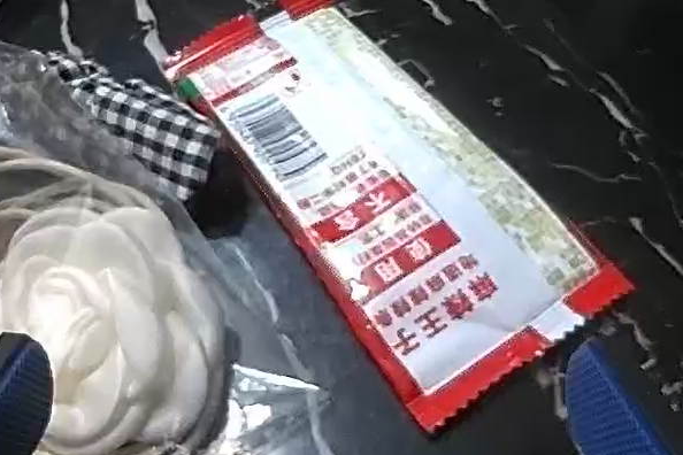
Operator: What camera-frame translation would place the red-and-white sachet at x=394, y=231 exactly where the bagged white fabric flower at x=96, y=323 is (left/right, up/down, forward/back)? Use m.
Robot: left 0.065 metres, down 0.018 metres, back 0.018 metres
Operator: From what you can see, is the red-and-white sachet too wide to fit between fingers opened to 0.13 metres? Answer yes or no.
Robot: no
